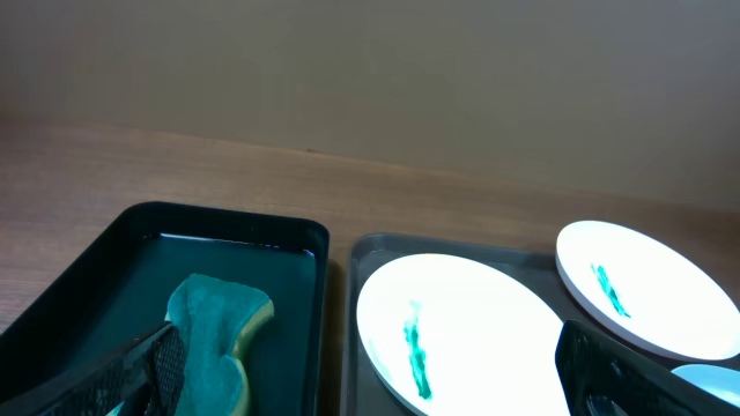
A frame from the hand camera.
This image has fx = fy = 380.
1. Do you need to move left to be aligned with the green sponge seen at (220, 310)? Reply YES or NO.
YES
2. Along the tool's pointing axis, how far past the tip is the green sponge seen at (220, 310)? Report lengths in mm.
Approximately 138 mm.
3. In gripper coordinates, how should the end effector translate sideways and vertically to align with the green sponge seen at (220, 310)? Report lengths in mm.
Move the gripper 108 mm to the left and 111 mm down.
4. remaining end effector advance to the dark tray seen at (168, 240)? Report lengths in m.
Still 0.240 m.
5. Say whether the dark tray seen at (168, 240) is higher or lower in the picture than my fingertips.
The dark tray seen at (168, 240) is higher in the picture.
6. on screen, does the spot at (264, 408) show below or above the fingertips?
The spot at (264, 408) appears below the fingertips in the picture.
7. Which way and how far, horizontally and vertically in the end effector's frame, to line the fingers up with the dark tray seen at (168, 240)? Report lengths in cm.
To center the dark tray seen at (168, 240) on the tool axis, the gripper moves 19.6 cm to the left and 11.5 cm down.
